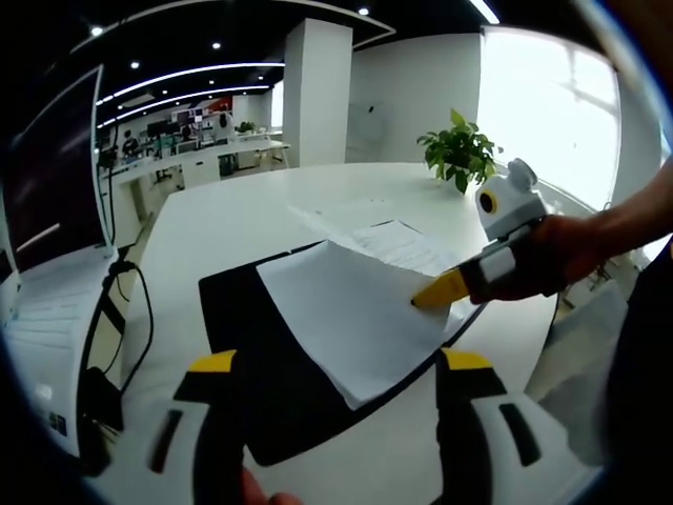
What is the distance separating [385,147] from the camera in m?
3.017

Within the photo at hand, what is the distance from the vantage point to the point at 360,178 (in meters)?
0.936

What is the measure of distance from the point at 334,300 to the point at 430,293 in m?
0.171

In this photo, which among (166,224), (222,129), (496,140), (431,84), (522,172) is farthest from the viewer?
(222,129)

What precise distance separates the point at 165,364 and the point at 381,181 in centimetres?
94.5

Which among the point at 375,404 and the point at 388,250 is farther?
the point at 388,250

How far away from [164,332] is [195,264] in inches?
6.75

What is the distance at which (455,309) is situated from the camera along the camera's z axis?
0.991ft

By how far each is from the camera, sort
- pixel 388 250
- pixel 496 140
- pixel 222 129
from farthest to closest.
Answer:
pixel 222 129 → pixel 496 140 → pixel 388 250

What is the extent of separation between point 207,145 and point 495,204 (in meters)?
4.495

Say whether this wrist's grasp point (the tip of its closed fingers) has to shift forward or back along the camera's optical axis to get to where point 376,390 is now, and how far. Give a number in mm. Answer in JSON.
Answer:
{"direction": "forward", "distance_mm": 91}

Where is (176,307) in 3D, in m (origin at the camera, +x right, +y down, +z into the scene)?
(-0.265, 0.090, 0.281)

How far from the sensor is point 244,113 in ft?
18.440

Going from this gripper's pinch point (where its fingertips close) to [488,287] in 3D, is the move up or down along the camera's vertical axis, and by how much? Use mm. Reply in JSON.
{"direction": "up", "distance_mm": 28}

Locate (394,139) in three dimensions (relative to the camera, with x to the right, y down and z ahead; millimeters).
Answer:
(796, -1623, 2823)

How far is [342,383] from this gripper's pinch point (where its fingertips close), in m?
0.131

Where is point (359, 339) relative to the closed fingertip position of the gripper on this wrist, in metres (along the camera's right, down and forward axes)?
(0.021, 0.051, 0.150)

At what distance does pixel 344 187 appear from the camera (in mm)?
802

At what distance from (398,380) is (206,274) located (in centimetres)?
35.8

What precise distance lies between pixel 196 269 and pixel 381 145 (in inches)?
129.94

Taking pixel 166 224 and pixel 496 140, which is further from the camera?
pixel 496 140

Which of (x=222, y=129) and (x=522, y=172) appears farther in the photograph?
(x=222, y=129)

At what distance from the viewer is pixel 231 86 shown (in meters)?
4.755

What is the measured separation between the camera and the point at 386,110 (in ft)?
8.993

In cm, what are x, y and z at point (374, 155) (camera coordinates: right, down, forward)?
(55.9, -153.4, 323.4)

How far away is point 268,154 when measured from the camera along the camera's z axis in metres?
4.707

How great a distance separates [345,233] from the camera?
0.497m
